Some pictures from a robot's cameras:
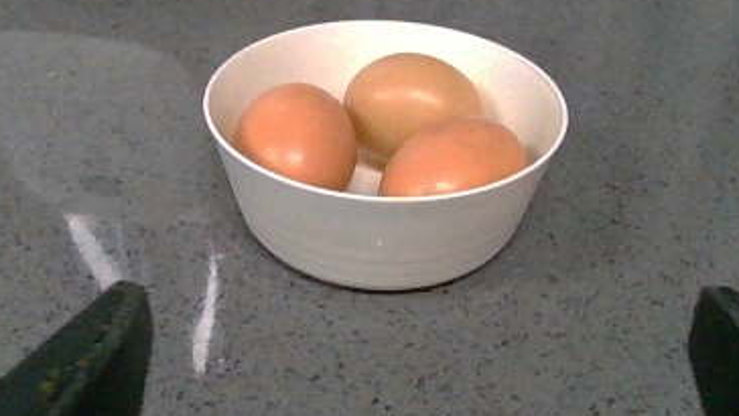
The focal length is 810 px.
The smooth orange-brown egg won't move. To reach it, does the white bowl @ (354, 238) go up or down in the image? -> Up.
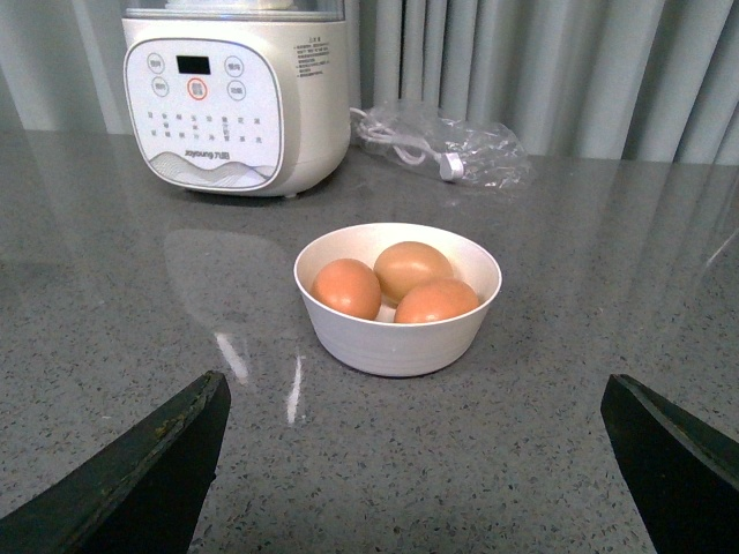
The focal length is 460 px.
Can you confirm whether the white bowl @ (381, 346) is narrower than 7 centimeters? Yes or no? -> No.
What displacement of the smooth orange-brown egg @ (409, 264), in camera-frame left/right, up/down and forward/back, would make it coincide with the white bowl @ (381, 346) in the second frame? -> 1.8 centimeters to the left, 4.3 centimeters down, 5.2 centimeters back.
